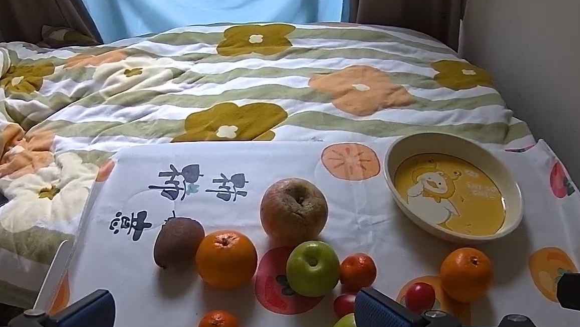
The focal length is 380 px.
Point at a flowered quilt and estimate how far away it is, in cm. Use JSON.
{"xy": [32, 120], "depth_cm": 103.0}
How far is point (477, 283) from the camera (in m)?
0.31
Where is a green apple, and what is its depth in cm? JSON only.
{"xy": [311, 268], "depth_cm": 33.3}
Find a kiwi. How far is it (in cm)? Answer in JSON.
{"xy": [180, 236], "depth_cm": 38.3}
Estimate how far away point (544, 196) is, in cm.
41.1
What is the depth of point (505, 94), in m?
1.06
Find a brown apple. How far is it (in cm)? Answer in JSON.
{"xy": [292, 205], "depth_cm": 36.8}
